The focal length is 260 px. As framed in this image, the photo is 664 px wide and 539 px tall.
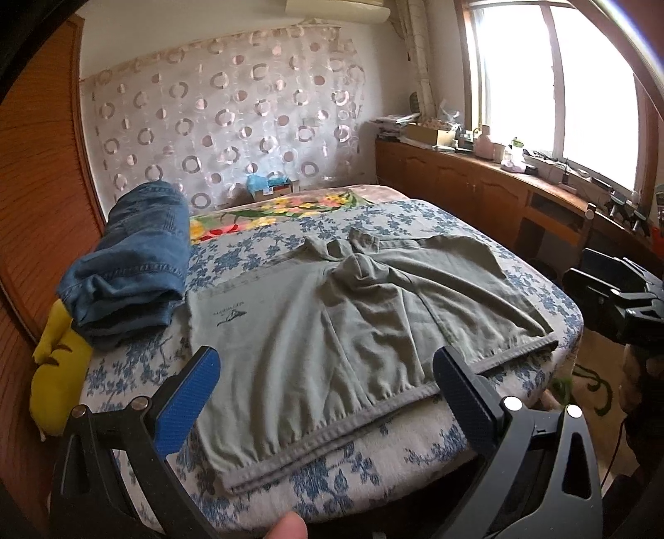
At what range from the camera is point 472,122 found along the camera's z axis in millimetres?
1439

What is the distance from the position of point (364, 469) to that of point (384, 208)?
491 millimetres

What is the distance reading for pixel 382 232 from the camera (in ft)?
1.44

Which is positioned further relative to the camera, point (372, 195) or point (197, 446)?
point (372, 195)

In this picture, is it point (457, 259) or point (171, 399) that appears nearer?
point (171, 399)

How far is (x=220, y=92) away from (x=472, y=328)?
2.10m

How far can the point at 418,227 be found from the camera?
45.5 centimetres

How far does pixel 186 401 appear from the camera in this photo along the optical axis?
0.08 metres

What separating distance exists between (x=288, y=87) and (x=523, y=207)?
1.82 meters

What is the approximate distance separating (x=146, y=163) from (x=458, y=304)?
2.19 m

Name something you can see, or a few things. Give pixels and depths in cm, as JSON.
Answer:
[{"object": "grey-green pants", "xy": [332, 331], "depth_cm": 26.2}, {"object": "small dark logo", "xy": [229, 317], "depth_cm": 29.3}]

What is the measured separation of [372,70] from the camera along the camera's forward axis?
5.474ft

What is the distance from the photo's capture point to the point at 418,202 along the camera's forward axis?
0.56 m

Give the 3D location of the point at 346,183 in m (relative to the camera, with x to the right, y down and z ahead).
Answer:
(0.190, -0.868, 2.187)

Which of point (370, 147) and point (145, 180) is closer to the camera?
point (145, 180)

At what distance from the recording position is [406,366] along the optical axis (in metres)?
0.22

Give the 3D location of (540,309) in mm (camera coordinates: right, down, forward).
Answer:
(292, 39, 258)

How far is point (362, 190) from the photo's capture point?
1464 mm
